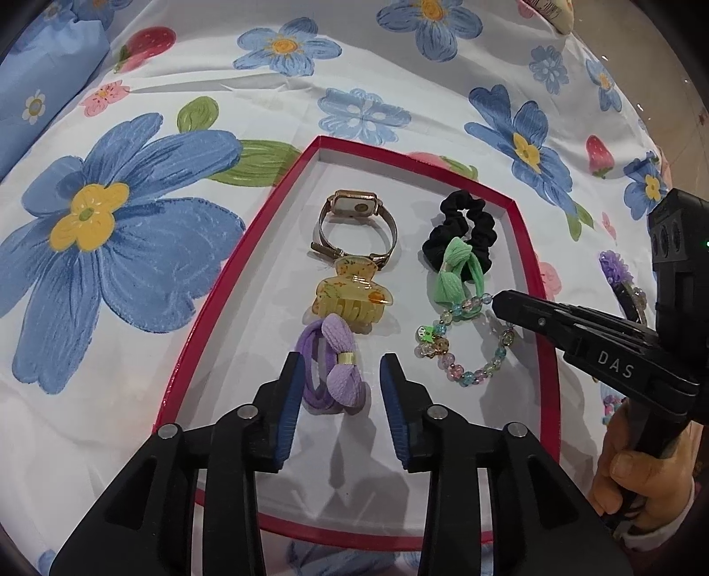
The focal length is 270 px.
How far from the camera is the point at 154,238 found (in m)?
0.150

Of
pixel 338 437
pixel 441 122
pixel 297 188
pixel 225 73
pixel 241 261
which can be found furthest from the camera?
pixel 441 122

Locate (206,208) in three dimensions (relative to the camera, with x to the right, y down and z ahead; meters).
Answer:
(-0.095, -0.058, 0.170)

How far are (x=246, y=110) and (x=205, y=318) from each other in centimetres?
24.2

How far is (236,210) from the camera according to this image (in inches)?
7.02

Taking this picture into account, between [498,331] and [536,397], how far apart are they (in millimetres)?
57

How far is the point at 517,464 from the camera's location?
5.1 cm

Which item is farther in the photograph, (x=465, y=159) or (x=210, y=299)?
(x=465, y=159)

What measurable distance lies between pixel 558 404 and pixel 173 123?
0.404 metres

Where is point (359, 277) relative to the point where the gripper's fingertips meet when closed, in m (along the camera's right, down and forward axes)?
(0.010, -0.043, 0.022)

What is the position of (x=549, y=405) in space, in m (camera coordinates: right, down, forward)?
(0.133, 0.073, 0.127)

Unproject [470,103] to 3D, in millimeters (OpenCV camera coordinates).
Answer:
(211, -309, 334)

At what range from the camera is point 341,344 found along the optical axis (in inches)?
5.38

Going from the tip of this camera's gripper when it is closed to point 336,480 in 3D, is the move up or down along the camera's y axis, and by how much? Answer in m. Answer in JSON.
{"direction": "down", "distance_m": 0.059}

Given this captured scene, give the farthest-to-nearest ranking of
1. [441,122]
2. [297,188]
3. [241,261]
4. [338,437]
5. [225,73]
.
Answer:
1. [441,122]
2. [225,73]
3. [297,188]
4. [241,261]
5. [338,437]

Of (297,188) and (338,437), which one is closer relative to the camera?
(338,437)

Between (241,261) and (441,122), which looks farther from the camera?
(441,122)

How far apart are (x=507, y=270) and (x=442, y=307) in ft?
0.296

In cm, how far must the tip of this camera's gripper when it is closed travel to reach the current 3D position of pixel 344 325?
2.0

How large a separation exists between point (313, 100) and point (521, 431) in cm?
34.8

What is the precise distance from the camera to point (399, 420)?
0.081 metres

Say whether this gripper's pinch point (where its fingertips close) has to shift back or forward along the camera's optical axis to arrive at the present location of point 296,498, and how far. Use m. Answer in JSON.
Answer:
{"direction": "back", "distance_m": 0.027}

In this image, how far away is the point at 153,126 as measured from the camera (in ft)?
0.643

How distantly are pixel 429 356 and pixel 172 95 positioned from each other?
15.11 inches

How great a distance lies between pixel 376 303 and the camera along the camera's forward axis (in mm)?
145

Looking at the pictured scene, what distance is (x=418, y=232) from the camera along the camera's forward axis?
0.213 metres

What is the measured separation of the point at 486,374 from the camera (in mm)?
154
